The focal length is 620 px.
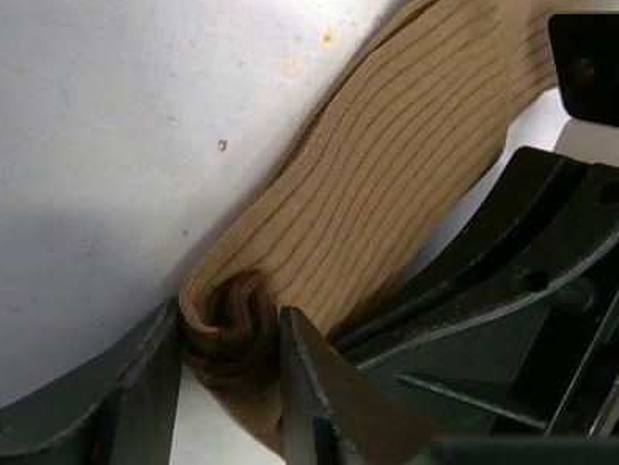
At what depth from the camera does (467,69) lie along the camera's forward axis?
202 mm

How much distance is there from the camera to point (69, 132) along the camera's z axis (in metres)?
0.119

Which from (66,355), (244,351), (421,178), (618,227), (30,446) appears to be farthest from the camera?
(421,178)

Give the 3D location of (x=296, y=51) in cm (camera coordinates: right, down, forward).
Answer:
(-0.4, -4.6, 15.8)

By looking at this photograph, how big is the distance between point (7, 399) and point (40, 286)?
25 millimetres

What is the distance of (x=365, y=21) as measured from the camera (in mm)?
175

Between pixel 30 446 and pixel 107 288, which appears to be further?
pixel 107 288

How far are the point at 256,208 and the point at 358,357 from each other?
5.4 cm

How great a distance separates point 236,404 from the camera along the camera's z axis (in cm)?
15.8

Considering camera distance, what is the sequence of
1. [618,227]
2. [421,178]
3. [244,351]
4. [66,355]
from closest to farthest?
[66,355], [244,351], [618,227], [421,178]

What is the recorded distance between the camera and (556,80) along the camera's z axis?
24.6 centimetres

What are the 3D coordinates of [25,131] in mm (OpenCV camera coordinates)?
(-54, -19, 112)

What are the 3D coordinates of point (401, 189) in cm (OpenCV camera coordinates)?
(2.8, -1.3, 19.5)

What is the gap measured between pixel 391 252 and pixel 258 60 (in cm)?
7.9

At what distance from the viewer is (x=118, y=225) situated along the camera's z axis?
0.435 ft

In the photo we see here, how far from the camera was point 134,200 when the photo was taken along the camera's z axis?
13.4 cm

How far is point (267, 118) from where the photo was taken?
15.7cm

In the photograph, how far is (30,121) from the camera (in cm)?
11.2

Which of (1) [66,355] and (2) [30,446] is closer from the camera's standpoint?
(2) [30,446]

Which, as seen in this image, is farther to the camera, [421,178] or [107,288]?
[421,178]

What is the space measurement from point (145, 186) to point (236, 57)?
38 millimetres

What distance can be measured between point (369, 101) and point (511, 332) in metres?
0.080
